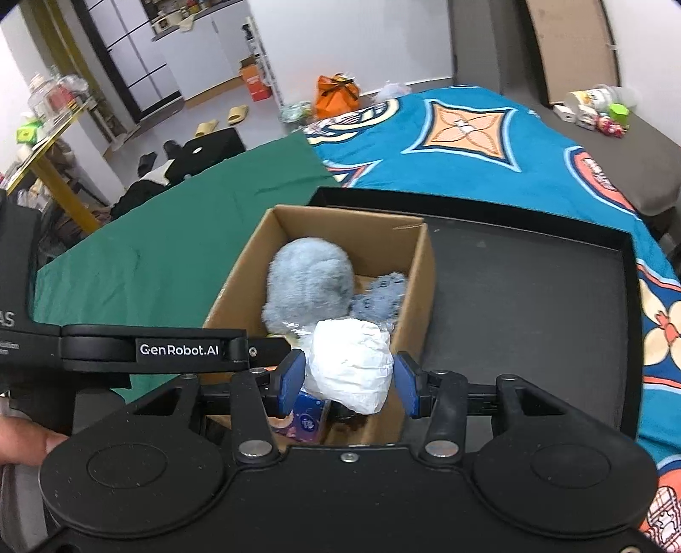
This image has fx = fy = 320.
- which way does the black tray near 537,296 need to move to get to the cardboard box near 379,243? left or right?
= left
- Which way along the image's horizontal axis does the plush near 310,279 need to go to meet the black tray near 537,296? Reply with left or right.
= right
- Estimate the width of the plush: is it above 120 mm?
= No
